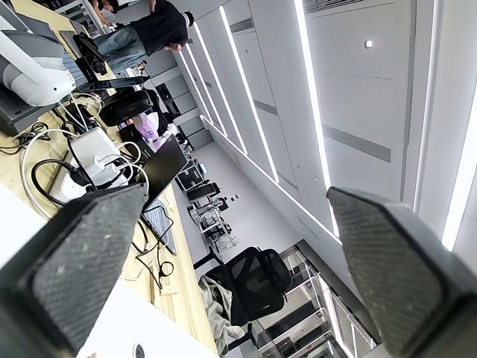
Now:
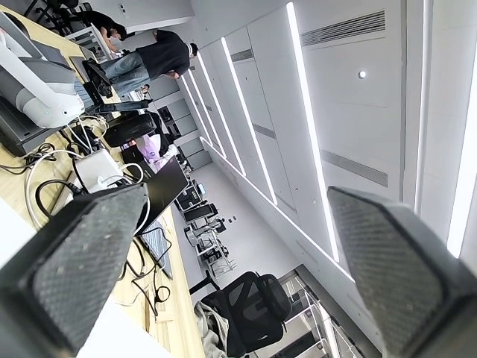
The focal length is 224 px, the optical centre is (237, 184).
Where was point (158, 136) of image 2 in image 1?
[155, 114]
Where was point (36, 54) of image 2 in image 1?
[20, 27]
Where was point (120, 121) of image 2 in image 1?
[116, 99]
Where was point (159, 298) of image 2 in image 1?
[163, 273]
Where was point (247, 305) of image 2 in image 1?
[249, 278]
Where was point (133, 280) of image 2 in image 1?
[137, 257]
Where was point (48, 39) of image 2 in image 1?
[35, 12]
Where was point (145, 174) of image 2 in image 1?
[144, 154]
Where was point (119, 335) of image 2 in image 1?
[125, 307]
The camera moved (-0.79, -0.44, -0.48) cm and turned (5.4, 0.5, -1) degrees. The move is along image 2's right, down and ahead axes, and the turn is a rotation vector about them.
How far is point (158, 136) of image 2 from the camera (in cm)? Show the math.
Same point in image 1: (155, 114)
Lens distortion: small
Without the rotation = (155, 114) rotated by (-5.4, -0.5, 1) degrees = (156, 135)
Shift in x = 156 - 158 = -2 px, too small to triangulate
Depth: about 112.3 cm
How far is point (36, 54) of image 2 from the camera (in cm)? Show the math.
Same point in image 1: (20, 27)
Lens distortion: too large to triangulate
Depth: about 47.1 cm
